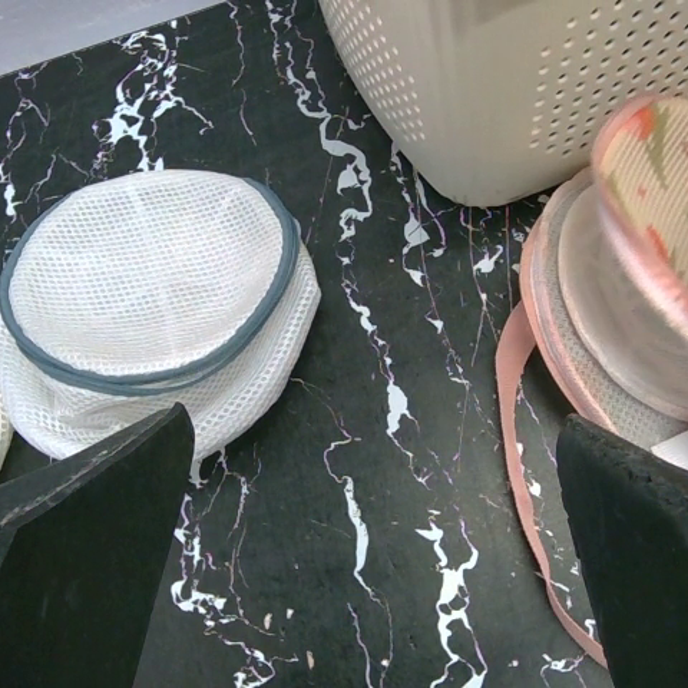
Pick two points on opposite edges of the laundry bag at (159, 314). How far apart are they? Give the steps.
Actual size ≈ 16.5 cm
Opposite edges: (2, 314), (313, 314)
Size in the image = 313 − 2 = 311 px
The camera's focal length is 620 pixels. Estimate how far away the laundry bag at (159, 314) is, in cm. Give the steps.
Distance from the camera = focal length × actual size / size in the image = 620 × 16.5 / 311 = 32.9 cm
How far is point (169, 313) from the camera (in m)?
0.34
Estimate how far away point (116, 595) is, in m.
0.11
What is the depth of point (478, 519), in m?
0.31
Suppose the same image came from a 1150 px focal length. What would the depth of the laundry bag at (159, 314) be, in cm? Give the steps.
Distance from the camera = focal length × actual size / size in the image = 1150 × 16.5 / 311 = 61.0 cm
